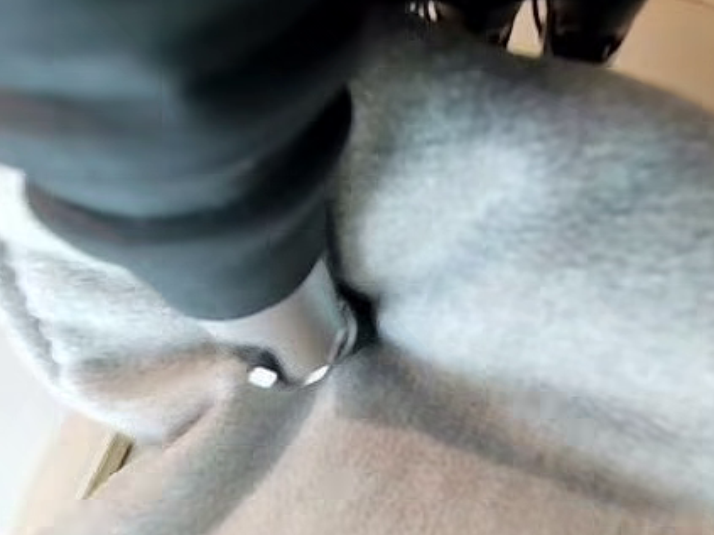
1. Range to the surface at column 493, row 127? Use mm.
Its depth is about 90 mm.
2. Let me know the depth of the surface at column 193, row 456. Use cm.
10 cm.
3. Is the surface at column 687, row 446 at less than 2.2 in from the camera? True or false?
False
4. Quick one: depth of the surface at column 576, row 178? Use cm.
I'd estimate 9 cm.
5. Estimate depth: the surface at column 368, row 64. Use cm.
It's about 9 cm away.
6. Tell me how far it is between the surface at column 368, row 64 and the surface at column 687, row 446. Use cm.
Just about 9 cm.
